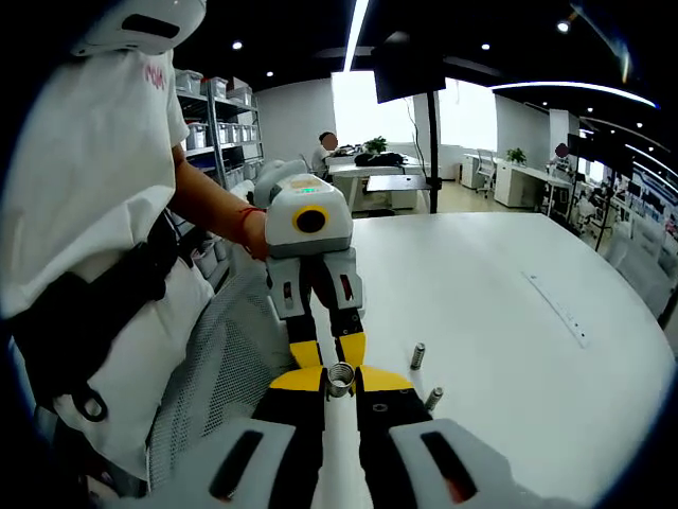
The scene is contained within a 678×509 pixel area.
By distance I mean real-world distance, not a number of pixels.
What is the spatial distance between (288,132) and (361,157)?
268.4 centimetres

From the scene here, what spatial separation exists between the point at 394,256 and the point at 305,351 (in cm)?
49.0

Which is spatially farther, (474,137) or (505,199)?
(474,137)

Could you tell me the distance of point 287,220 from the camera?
6.69 inches

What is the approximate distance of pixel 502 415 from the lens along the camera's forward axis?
0.206m

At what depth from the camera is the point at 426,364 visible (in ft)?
1.041

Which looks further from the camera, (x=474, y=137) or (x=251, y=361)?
(x=474, y=137)

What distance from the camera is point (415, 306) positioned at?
43.2cm

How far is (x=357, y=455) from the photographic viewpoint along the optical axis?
20.6 cm

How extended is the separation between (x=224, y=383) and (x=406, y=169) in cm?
228.1

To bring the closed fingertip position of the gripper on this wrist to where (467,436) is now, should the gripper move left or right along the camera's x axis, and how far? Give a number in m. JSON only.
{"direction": "right", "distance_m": 0.035}

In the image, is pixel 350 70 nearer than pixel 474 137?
Yes

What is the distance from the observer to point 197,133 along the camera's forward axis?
1.375 m

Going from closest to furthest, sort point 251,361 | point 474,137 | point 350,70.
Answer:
1. point 251,361
2. point 350,70
3. point 474,137

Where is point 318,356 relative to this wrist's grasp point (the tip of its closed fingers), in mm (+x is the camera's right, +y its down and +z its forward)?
(-22, 7, 27)

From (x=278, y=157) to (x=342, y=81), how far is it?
7.061ft

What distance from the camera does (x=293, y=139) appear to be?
13.364ft

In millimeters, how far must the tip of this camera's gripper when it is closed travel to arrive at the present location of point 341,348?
36

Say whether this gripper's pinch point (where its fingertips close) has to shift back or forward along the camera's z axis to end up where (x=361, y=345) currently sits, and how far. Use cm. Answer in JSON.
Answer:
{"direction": "forward", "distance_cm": 3.6}

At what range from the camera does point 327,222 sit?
0.179 m

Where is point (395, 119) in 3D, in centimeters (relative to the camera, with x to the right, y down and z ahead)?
(107.2, -291.7, 377.5)

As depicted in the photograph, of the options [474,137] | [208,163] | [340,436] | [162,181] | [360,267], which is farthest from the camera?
[474,137]

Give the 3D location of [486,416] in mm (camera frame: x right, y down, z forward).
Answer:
(207, 219, 214)

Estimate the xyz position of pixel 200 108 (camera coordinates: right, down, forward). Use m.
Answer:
(-1.494, -1.625, 1.573)

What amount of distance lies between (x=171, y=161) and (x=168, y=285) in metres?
0.131

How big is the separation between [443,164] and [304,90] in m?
3.421

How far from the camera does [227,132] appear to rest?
73.82 inches
